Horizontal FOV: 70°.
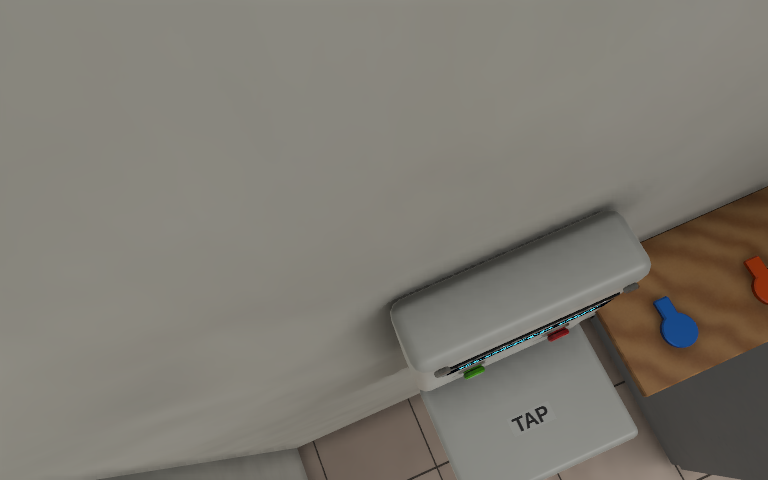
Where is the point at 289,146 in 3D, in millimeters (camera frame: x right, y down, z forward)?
(-31, -30, 178)

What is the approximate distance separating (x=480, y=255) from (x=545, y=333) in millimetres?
161

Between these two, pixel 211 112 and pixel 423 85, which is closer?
pixel 211 112

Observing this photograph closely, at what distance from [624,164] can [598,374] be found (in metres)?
0.331

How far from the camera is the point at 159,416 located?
1.517 feet

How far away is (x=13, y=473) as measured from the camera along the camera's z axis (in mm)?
433

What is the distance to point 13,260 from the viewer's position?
0.172 metres

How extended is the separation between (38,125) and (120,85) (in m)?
0.022

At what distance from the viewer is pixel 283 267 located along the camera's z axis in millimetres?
271

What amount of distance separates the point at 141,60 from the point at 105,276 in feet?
0.365

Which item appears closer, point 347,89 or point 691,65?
point 347,89

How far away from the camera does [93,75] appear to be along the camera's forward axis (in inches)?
4.78

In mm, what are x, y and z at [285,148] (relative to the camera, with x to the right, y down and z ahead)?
(-32, -30, 178)

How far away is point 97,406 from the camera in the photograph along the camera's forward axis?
359 millimetres

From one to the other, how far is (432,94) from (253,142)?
0.062 meters

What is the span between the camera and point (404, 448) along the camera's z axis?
1.557m

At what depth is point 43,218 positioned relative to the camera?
0.160 metres

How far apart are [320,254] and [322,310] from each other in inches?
4.10

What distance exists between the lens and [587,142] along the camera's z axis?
0.940 feet

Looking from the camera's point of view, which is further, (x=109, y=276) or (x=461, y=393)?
(x=461, y=393)

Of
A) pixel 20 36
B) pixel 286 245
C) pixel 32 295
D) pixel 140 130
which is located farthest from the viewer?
pixel 286 245

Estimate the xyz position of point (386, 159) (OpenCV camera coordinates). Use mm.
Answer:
(1, -31, 213)

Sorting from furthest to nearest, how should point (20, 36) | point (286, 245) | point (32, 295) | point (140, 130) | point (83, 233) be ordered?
point (286, 245) > point (32, 295) > point (83, 233) > point (140, 130) > point (20, 36)
